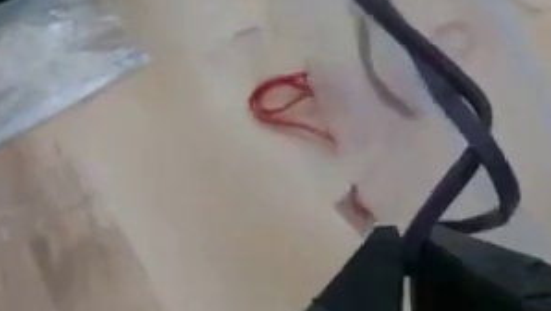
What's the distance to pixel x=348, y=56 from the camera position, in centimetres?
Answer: Looks like 36.2cm.
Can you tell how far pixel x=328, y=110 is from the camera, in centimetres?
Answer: 33.6cm or so.
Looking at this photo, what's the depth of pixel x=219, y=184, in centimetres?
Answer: Approximately 32.1cm.
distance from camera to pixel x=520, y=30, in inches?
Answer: I'd say 13.3in.
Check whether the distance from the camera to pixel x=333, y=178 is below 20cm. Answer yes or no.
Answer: no
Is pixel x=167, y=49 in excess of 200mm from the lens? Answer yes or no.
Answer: yes
